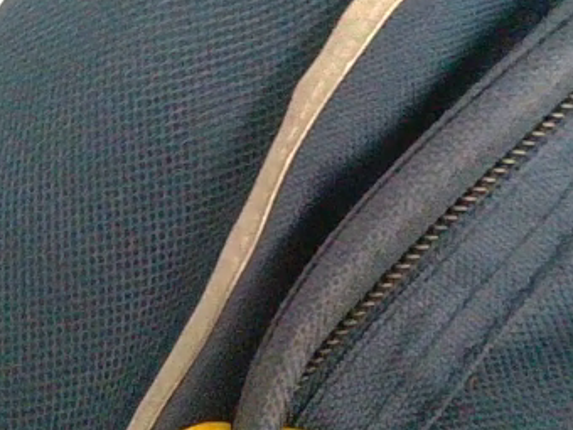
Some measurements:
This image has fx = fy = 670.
### how far between the surface at [508, 321] and the surface at [572, 407]
About 2.0cm.

### How far apart are the surface at [540, 284] and the surface at [437, 376] in real space, point to point?
About 3.0cm.

### Judging from the image, how far is the surface at [535, 327] from the surface at [498, 385]?
About 1.4cm.

### Range to the surface at [535, 327]?
About 13.5cm.

### What's the camera's distance to the surface at [437, 376]?
About 12.6cm.

### Distance of the surface at [508, 321] from the lens?
About 13.4cm.

